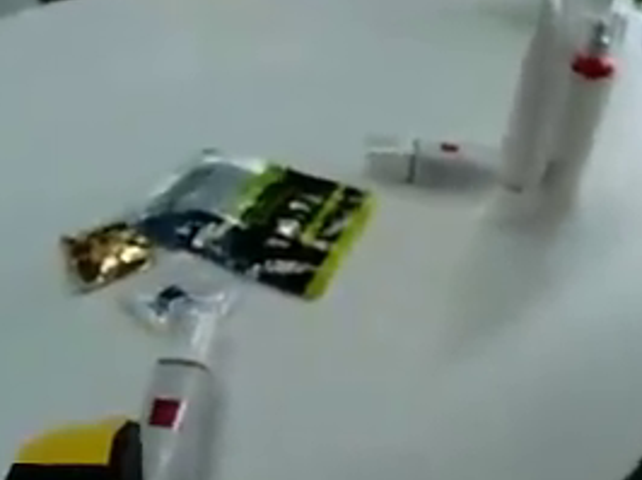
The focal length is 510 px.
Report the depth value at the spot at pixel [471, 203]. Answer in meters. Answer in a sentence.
The spot at pixel [471, 203] lies at roughly 0.394 m from the camera.

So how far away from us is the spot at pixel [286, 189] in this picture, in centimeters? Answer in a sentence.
Seen from the camera, the spot at pixel [286, 189] lies at a depth of 39.4 cm.

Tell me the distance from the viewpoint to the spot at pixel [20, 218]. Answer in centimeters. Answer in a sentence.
The spot at pixel [20, 218] appears at a camera distance of 36.1 cm.

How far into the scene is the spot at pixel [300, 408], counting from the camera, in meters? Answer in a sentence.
The spot at pixel [300, 408] has a depth from the camera of 0.253 m.

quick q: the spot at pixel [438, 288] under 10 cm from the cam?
No.

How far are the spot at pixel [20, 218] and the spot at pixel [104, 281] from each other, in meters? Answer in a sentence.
The distance separating the spot at pixel [20, 218] and the spot at pixel [104, 281] is roughly 0.119 m.

